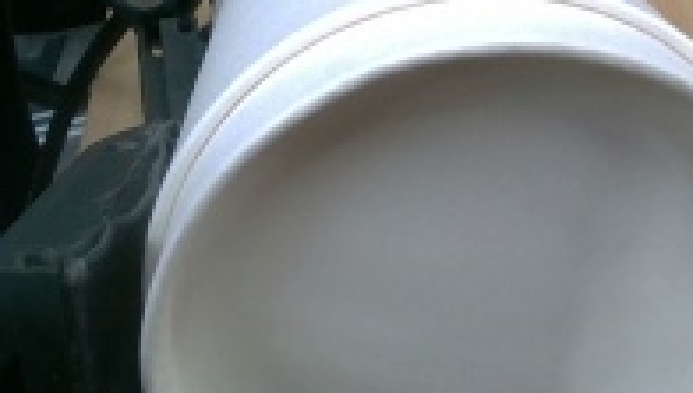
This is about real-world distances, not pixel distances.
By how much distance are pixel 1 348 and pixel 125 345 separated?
0.01 metres

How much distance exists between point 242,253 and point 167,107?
92 mm

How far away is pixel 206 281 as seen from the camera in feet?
0.24

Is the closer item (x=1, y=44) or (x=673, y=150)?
(x=673, y=150)

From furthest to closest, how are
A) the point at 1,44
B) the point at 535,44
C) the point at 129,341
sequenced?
the point at 1,44
the point at 129,341
the point at 535,44

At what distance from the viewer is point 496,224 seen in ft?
0.23

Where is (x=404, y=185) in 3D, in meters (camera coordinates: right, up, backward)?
(0.005, 0.001, -0.069)

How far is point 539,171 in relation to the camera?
2.70 inches

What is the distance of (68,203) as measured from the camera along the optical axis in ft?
0.26

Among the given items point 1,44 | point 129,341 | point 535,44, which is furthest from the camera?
point 1,44

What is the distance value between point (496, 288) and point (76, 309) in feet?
0.13

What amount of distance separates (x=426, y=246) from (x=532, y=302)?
0.01 meters

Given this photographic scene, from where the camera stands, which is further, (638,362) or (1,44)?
(1,44)

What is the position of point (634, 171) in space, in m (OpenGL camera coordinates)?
(0.026, 0.002, -0.069)

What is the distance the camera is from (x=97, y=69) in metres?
0.41

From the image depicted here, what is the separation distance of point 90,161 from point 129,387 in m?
0.03

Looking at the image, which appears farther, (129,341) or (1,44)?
(1,44)

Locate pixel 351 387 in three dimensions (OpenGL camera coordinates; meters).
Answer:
(0.001, -0.019, -0.078)

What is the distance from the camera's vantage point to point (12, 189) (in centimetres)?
50.3

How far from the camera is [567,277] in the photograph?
0.240ft

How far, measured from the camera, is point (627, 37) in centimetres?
6.4

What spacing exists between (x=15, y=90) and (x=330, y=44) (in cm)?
44.9

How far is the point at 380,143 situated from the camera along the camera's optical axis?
0.219 feet
